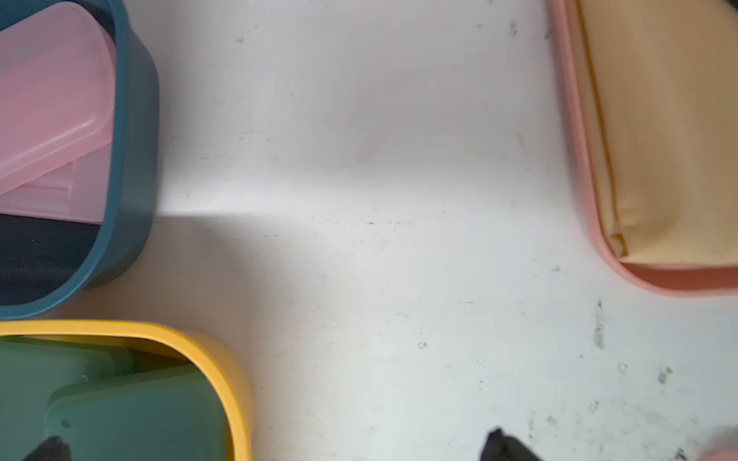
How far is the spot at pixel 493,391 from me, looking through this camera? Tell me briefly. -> The spot at pixel 493,391 lies at roughly 24.1 centimeters from the camera.
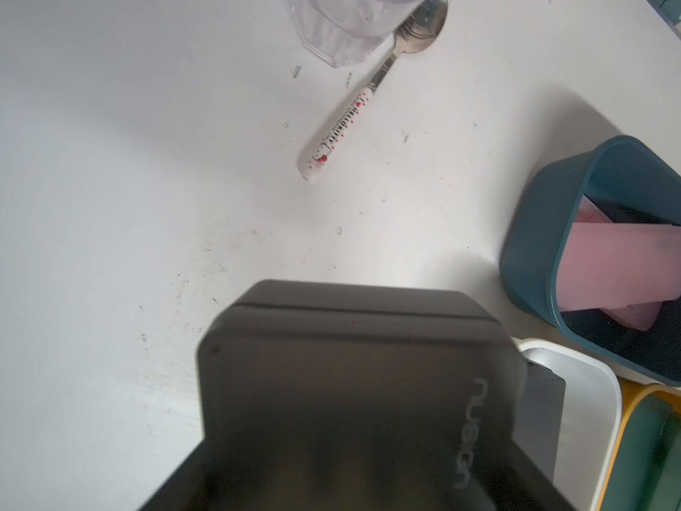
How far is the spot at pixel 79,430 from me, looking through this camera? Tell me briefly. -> The spot at pixel 79,430 lies at roughly 20.4 centimeters from the camera.
